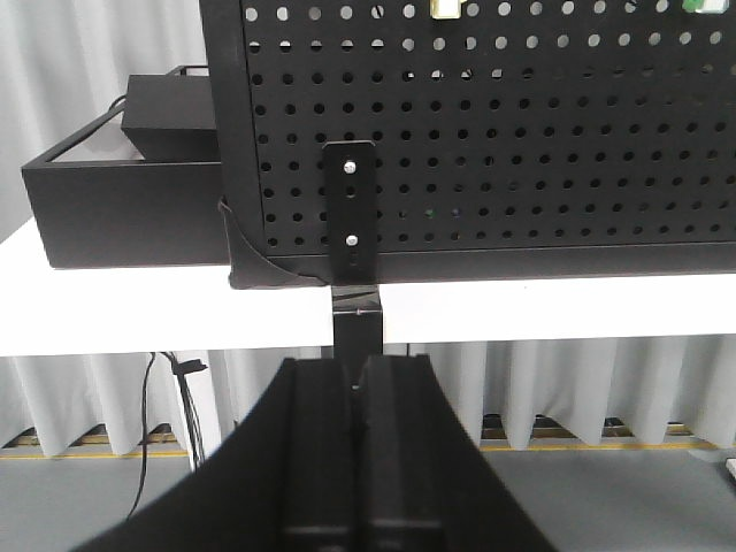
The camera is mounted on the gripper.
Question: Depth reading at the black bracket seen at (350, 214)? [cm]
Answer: 33.6

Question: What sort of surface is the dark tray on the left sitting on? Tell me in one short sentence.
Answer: It is sitting on a plain white tabletop.

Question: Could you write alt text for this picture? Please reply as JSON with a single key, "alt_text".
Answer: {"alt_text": "A black perforated panel and a black tray at a white tabletop, with a dark gripper in the foreground and pale pleated material behind."}

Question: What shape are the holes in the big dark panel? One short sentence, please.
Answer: The holes are round.

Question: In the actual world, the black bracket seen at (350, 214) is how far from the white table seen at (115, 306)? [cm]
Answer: 15.7

